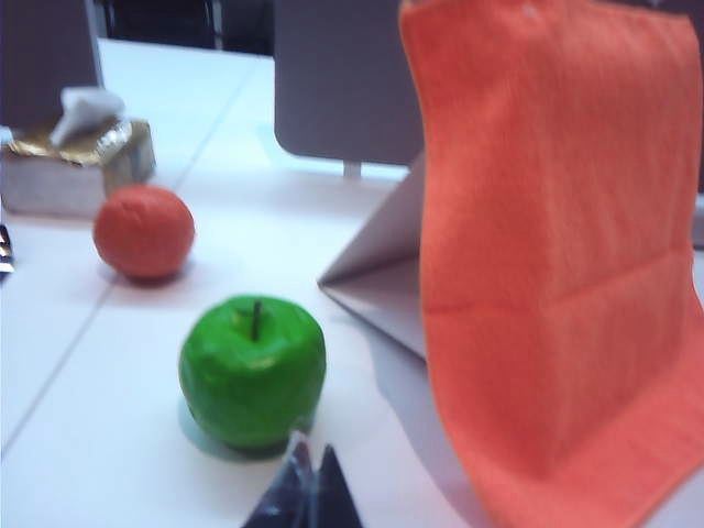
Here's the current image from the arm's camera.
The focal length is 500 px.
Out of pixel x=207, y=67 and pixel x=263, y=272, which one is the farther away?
pixel x=207, y=67
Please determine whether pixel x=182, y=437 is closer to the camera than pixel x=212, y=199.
yes
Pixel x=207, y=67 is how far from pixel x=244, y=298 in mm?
949 millimetres
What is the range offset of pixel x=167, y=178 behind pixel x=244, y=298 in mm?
294 millimetres
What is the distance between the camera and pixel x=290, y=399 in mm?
258 millimetres
